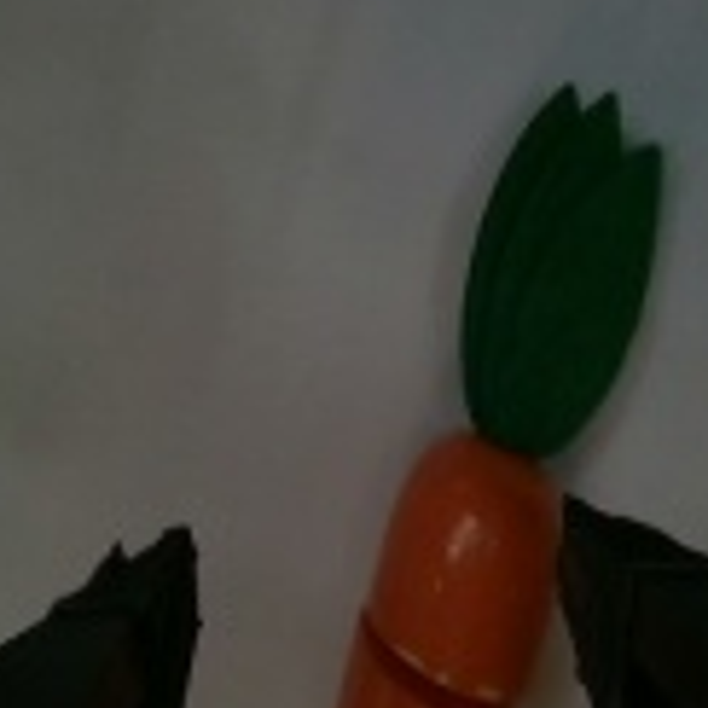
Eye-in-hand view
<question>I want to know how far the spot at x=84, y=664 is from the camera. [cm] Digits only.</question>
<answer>9.7</answer>
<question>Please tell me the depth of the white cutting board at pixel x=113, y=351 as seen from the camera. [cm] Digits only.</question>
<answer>23.3</answer>
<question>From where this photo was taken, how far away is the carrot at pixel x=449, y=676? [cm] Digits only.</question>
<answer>18.9</answer>
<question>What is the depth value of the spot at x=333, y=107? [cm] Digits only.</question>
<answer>21.3</answer>
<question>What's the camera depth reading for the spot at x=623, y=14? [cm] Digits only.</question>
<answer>19.6</answer>
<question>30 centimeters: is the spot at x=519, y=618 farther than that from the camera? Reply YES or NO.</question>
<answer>NO</answer>
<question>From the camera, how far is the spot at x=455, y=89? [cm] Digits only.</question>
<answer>20.6</answer>
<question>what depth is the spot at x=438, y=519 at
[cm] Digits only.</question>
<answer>19.2</answer>
